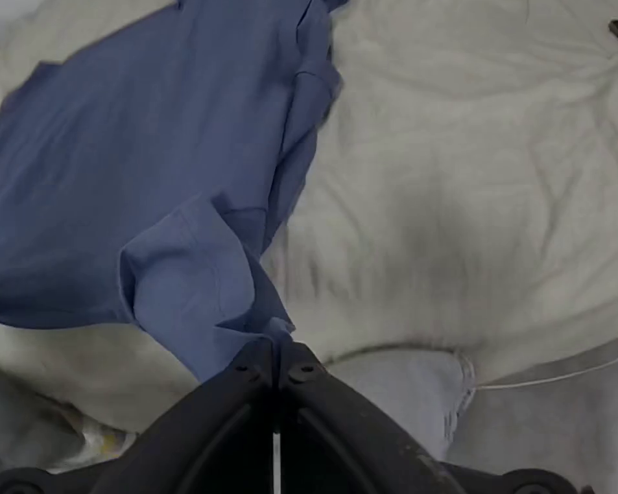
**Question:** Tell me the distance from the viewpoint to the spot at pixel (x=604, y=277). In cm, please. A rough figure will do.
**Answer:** I'd estimate 19 cm.

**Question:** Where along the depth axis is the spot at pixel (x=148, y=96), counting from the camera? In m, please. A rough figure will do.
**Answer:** It's about 0.35 m away.

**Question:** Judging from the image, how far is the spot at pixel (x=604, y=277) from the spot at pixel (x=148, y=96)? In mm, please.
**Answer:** Looks like 436 mm.

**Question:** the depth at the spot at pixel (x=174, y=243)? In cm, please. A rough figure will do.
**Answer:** I'd estimate 14 cm.

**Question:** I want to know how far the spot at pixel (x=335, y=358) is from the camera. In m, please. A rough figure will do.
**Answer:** Depth: 0.22 m.

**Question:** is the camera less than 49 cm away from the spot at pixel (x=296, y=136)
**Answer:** yes

